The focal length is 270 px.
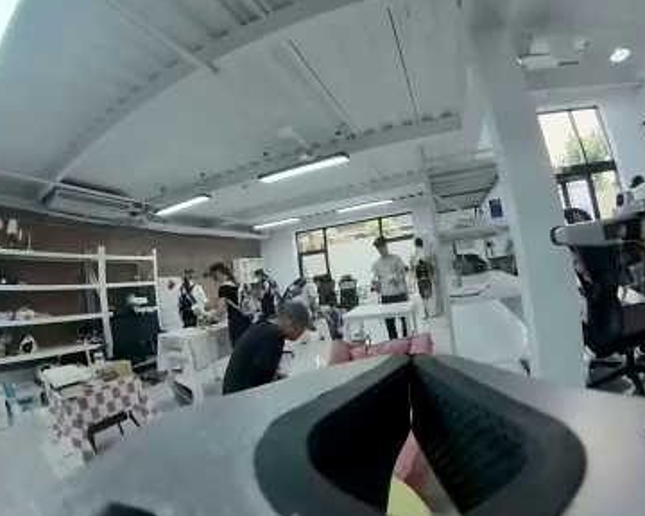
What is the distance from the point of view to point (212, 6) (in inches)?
50.44

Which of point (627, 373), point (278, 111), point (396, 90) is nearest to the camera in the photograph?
point (627, 373)

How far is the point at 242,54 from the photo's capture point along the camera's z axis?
151.5 cm

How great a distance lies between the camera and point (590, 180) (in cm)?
452.5

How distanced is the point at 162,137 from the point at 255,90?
4.513 ft

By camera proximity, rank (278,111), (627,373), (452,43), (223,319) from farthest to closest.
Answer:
1. (223,319)
2. (278,111)
3. (452,43)
4. (627,373)

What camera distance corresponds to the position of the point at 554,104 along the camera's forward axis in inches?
180.96

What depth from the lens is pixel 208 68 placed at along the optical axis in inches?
61.54

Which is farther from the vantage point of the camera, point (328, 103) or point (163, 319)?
point (163, 319)

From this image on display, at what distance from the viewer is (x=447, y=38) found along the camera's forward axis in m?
1.486

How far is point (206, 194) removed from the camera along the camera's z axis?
398.5 cm

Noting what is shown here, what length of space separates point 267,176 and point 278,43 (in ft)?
5.903

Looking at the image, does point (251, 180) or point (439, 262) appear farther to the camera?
point (251, 180)

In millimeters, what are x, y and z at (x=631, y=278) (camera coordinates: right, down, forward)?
(358, 41, 188)

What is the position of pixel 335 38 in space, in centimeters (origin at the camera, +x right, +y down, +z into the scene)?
(-0.1, -156.7, 160.4)

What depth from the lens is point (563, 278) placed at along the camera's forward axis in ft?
3.247

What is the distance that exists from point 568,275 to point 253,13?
7.946 feet

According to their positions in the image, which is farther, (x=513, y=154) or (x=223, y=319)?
(x=223, y=319)

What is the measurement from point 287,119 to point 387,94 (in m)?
1.101

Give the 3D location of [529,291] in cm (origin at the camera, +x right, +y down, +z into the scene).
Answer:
(100.2, 19.9, 108.0)

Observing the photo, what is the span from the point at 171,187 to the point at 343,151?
3.161 m

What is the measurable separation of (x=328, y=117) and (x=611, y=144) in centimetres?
801.0

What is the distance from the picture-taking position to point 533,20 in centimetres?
240.4
